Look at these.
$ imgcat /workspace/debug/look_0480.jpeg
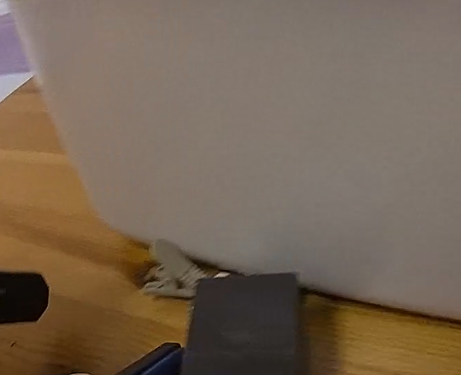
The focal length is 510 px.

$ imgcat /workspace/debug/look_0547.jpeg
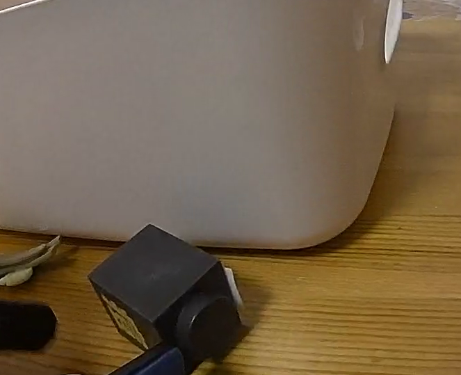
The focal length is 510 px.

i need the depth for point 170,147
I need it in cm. ~17.5 centimetres
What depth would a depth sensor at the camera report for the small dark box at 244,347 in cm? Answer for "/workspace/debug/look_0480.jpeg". ~13.4 centimetres
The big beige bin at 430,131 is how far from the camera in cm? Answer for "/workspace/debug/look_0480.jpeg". ~10.7 centimetres
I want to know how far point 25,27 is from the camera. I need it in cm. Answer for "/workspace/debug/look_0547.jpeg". ~15.9 centimetres
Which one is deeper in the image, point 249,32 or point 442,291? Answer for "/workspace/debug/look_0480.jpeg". point 442,291
